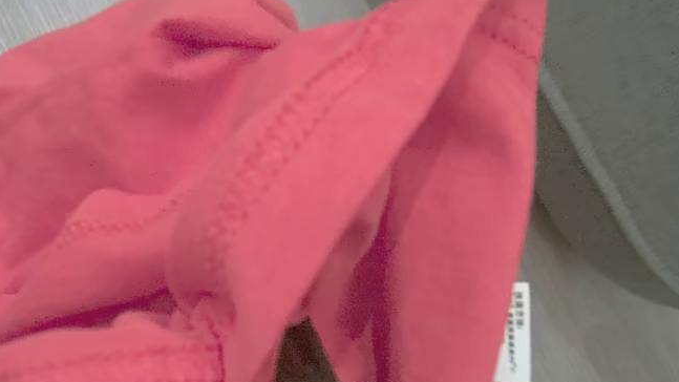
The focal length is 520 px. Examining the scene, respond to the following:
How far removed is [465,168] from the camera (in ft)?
0.340

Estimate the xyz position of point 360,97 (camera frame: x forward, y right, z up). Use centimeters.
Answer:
(8.8, 0.3, 1.5)

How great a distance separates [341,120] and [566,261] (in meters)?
0.465

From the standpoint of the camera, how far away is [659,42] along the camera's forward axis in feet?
0.987

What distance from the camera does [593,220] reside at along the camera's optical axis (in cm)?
38.2

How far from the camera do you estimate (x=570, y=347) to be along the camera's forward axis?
474mm

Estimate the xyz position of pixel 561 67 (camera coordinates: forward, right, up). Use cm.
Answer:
(34.4, 13.5, 7.5)

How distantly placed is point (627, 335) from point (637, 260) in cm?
18.0

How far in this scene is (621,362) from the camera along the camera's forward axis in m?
0.494

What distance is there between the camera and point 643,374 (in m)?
0.501

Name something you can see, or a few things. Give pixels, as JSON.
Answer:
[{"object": "clothing", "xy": [184, 225]}]

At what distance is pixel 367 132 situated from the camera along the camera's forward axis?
0.086m

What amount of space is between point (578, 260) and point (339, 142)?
0.478 metres

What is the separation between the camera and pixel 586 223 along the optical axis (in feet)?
1.283
